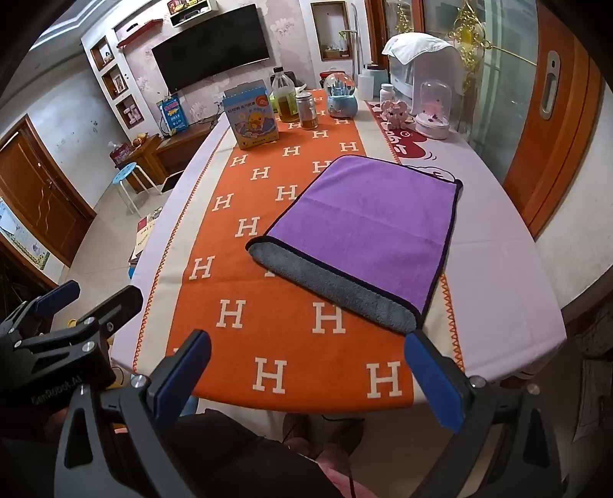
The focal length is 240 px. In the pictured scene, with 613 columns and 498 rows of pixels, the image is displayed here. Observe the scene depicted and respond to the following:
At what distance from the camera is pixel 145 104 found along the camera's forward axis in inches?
64.86

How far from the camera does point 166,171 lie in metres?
2.152

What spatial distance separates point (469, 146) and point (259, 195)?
1.981 ft

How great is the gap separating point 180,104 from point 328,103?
2.233 meters

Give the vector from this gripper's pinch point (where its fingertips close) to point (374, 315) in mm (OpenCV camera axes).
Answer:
(86, 31, 164)

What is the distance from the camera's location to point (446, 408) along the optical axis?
0.066m

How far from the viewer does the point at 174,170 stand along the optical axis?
7.114 feet

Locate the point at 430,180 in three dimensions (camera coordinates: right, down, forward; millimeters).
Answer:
(259, -176, 423)

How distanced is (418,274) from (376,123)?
0.523 m

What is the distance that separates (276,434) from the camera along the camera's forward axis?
0.828 meters

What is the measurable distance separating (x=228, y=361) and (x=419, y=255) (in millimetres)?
329

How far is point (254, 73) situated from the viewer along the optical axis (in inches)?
65.42

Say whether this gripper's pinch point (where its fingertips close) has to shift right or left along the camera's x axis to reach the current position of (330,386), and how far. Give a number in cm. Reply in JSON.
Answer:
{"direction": "right", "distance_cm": 2.7}

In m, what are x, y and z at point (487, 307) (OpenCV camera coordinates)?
(0.273, 0.065, 0.276)

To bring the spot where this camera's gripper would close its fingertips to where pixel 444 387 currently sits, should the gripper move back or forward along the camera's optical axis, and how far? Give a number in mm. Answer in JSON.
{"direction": "back", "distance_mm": 59}

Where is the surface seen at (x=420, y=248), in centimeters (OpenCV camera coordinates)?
(18.0, -2.5, 34.5)

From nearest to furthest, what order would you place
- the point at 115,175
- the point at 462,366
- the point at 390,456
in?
the point at 462,366 → the point at 390,456 → the point at 115,175

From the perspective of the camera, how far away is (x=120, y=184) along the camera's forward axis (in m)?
1.569

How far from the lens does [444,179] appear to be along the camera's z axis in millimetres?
421

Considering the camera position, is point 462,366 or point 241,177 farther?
point 241,177

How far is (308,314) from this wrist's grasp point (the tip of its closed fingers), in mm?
198

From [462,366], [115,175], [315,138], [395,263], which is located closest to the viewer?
[462,366]

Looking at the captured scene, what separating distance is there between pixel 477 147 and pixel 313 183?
0.725 metres

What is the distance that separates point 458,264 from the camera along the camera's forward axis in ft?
1.059

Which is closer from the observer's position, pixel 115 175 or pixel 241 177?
pixel 241 177

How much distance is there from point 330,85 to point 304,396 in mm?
792

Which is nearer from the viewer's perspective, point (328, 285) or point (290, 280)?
point (328, 285)
